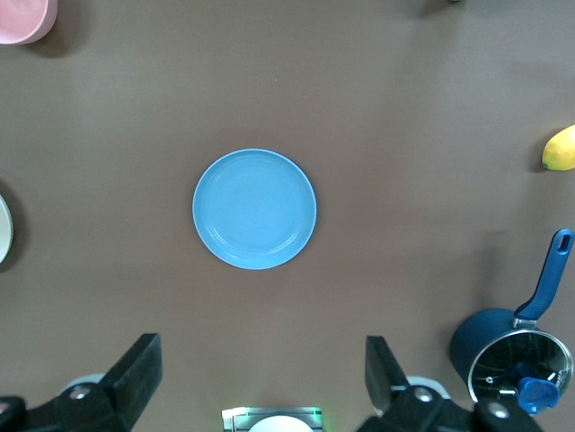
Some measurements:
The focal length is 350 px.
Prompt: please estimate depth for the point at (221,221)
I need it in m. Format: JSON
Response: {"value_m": 0.58}

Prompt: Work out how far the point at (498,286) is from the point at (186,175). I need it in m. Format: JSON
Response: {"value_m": 0.58}

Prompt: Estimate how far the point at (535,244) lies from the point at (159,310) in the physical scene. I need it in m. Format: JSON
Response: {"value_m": 0.68}

